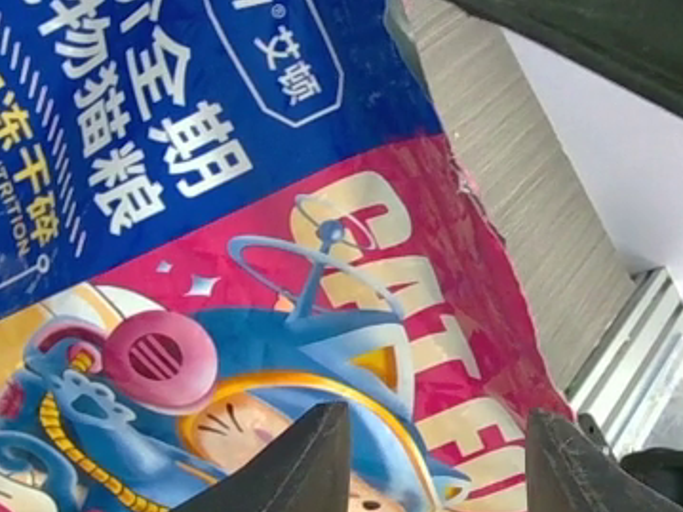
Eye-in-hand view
Query: Which is the more faraway one, pixel (638, 273) or pixel (341, 122)?
Result: Of pixel (638, 273) and pixel (341, 122), the more distant from the viewpoint is pixel (638, 273).
Query: Taking pixel (282, 44) as the reference, how far behind it is pixel (0, 166) in depth? (in inches)
Result: The depth of pixel (0, 166) minus the depth of pixel (282, 44) comes out to 2.0 inches.
Query: As seen in the photo, which lies farther from the camera: pixel (59, 334) or pixel (645, 301)?
Result: For pixel (59, 334) versus pixel (645, 301), the deeper object is pixel (645, 301).
Query: Given 50 inches, is pixel (535, 149) nearer the camera than that? Reply YES or NO.
Result: YES
Query: How far does pixel (341, 122) sit from pixel (638, 273)? (in inches)
Result: The distance from pixel (638, 273) to pixel (341, 122) is 25.9 inches.
Query: distance pixel (59, 334) and pixel (535, 149)
(in inches)
Result: As the crow flies, pixel (59, 334) to pixel (535, 149) is 20.6 inches.
